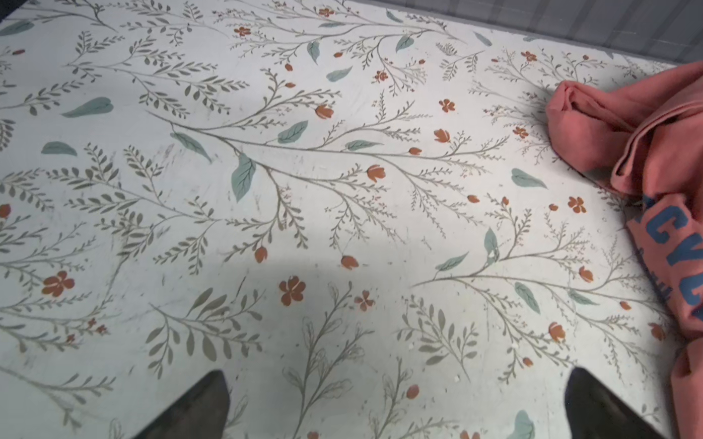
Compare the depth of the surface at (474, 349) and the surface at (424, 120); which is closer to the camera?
surface at (474, 349)
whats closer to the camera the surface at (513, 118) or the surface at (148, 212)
surface at (148, 212)
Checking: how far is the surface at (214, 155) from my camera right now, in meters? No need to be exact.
0.26
